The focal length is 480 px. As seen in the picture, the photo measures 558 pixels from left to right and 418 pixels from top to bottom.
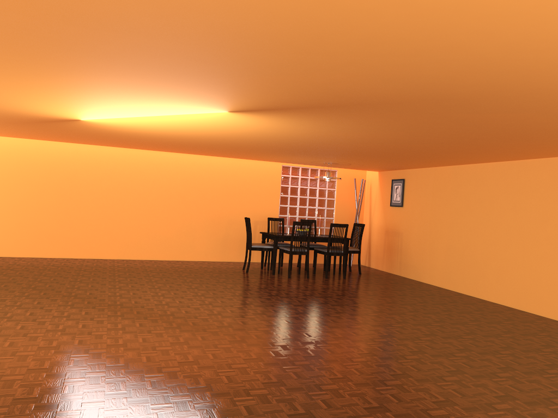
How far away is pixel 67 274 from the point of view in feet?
19.4

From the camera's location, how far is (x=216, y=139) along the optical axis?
5.44 m

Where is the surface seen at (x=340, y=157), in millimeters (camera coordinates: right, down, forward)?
(826, -701, 6509)

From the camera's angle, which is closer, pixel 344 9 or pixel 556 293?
pixel 344 9

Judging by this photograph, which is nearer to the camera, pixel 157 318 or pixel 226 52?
pixel 226 52

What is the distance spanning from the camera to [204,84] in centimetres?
290

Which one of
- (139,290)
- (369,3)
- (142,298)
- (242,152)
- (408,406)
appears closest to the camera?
(369,3)

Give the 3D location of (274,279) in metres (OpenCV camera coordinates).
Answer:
(-0.06, 0.96, 6.57)

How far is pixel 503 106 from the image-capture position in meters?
2.99

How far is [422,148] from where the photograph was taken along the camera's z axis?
512 cm

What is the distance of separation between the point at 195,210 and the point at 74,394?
221 inches

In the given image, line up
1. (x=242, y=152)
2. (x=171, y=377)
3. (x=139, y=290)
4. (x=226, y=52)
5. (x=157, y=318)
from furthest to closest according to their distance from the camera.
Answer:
(x=242, y=152)
(x=139, y=290)
(x=157, y=318)
(x=171, y=377)
(x=226, y=52)

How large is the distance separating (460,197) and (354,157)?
5.11ft

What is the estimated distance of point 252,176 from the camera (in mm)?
8265

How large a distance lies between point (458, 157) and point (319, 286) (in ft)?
7.63

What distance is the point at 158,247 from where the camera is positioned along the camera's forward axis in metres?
7.79

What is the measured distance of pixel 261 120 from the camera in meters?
4.04

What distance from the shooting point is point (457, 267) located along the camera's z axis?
6.51m

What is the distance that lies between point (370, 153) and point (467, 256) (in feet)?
6.32

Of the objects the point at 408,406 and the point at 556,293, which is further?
the point at 556,293

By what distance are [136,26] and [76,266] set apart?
5.30m

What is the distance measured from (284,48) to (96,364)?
2.12 metres

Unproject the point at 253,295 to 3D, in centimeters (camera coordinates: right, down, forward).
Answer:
(-29, 96, 535)
